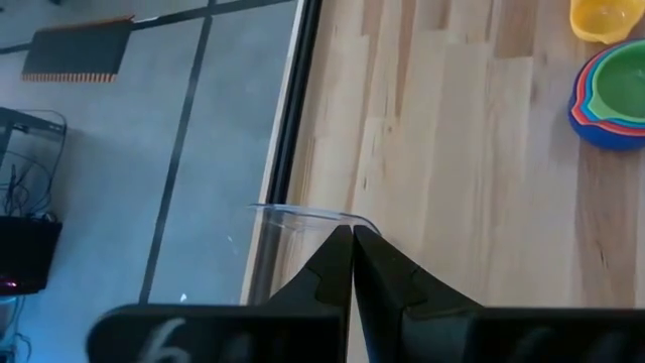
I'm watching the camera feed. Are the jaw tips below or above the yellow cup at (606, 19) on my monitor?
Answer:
below
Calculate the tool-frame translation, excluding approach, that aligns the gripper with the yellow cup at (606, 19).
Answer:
right: 26.1 cm, then up: 9.8 cm
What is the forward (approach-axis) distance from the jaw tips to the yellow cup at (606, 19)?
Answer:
25.3 cm
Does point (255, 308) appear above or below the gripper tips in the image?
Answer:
below
